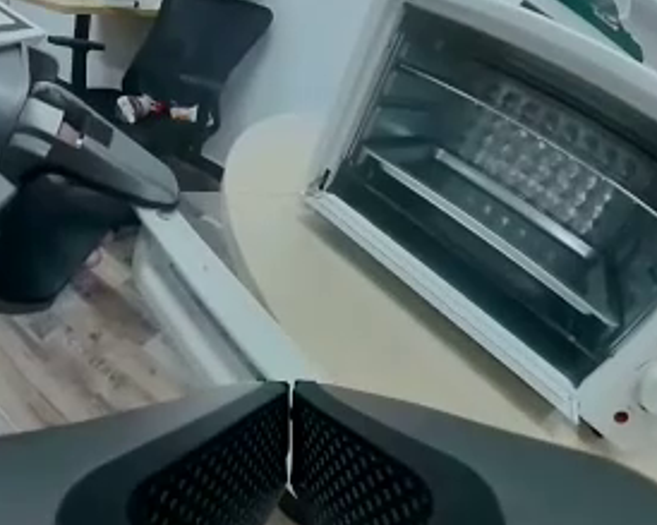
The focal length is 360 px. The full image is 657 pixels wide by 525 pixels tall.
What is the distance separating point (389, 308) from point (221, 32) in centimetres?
137.7

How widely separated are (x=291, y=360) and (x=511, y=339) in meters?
0.235

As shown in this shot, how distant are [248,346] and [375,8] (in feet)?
0.984

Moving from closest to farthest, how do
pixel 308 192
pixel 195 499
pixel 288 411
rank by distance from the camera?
pixel 195 499
pixel 288 411
pixel 308 192

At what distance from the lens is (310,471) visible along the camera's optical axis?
0.327 ft

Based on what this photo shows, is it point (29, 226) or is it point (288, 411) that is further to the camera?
point (29, 226)

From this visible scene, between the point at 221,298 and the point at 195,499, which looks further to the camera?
the point at 221,298

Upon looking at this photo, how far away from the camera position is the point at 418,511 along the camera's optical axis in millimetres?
65

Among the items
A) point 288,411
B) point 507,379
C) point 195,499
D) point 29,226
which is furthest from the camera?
point 507,379

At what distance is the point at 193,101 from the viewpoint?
1.222 meters

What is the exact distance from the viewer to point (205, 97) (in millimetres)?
973

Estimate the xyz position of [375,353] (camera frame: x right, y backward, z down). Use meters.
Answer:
(0.037, -0.287, 0.073)

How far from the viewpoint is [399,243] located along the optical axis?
1.216 feet

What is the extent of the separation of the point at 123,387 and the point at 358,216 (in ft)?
2.726

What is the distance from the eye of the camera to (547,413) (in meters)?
0.301

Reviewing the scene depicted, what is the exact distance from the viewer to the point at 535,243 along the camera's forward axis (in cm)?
44.5

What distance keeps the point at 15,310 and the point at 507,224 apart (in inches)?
20.06

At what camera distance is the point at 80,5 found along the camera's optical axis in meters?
0.954

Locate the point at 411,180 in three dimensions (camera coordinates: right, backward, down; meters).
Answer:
(0.086, -0.361, -0.082)

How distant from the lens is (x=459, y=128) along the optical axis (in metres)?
0.489

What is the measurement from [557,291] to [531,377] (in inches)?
3.18

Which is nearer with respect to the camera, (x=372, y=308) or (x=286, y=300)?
(x=286, y=300)

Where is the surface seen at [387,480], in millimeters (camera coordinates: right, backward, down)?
(13, -73, 47)
